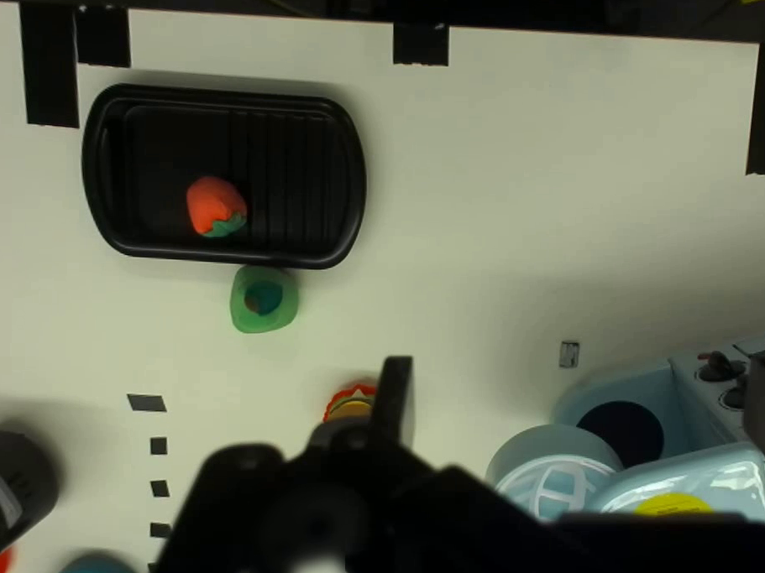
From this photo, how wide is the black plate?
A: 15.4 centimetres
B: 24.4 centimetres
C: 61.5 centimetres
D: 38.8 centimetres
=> A: 15.4 centimetres
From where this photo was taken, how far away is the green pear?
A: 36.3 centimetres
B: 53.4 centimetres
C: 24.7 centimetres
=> B: 53.4 centimetres
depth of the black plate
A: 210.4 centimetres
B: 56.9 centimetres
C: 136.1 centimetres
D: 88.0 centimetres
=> B: 56.9 centimetres
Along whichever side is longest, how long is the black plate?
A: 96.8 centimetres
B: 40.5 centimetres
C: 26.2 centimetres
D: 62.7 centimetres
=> C: 26.2 centimetres
